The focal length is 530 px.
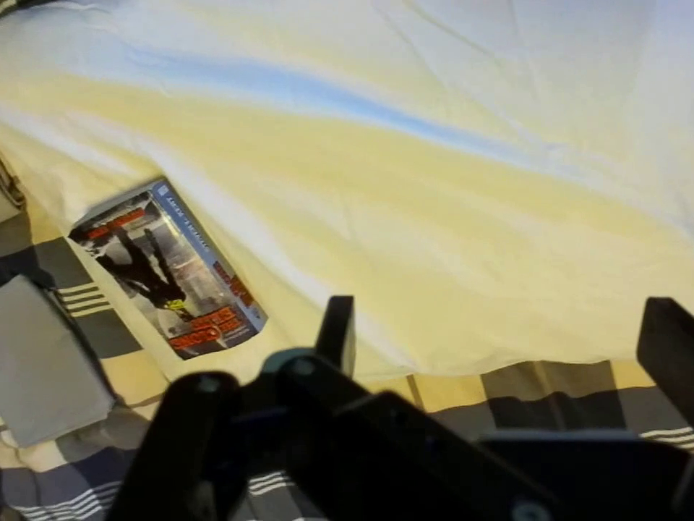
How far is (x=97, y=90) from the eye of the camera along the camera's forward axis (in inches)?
18.61

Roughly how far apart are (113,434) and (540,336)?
24.29 inches

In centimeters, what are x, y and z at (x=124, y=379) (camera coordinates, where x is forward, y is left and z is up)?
(70.6, 28.2, -15.2)

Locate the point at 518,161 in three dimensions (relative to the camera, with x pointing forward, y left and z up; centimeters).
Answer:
(37.2, -12.3, 7.1)

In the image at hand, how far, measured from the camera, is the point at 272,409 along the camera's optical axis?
0.371ft

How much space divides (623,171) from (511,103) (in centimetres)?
9.1

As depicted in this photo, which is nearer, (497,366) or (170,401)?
(170,401)

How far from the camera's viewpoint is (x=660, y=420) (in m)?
0.533

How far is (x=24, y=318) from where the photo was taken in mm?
709

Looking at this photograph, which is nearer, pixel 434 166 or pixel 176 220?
pixel 434 166

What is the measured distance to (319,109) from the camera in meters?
0.414

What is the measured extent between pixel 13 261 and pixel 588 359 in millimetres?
661

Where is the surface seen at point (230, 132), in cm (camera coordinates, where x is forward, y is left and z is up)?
(44.9, 9.5, 10.6)

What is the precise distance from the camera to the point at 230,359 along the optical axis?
597 millimetres

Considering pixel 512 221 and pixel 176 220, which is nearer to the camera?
pixel 512 221

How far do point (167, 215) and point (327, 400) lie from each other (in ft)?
1.369

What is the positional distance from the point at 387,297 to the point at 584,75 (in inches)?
9.41

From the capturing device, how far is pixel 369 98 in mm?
399

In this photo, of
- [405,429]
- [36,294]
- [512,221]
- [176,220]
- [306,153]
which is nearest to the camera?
[405,429]

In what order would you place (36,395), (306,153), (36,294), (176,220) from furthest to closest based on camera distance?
(36,395) → (36,294) → (176,220) → (306,153)

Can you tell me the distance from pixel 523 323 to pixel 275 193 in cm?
24.0

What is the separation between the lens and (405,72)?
385mm

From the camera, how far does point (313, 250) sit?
1.564ft
